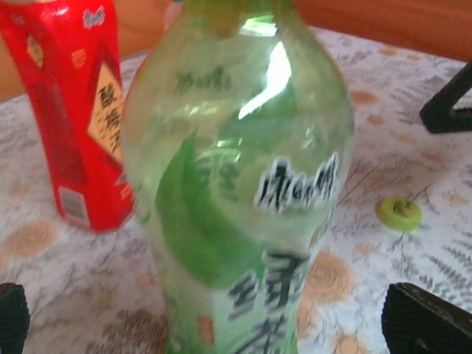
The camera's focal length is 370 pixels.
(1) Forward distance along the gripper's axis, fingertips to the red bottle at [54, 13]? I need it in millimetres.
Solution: 138 millimetres.
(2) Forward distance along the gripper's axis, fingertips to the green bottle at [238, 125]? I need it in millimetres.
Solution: 12 millimetres.
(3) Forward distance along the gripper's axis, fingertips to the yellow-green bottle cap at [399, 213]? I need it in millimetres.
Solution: 175 millimetres.
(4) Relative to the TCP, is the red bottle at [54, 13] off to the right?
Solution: No.
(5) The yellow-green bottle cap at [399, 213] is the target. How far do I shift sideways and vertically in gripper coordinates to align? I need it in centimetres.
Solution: Right: 15 centimetres / down: 8 centimetres.
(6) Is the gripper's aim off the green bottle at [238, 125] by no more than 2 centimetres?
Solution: No.
